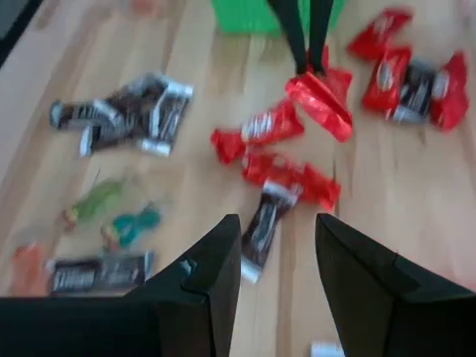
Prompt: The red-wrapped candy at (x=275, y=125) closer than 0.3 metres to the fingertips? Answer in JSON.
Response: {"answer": true}

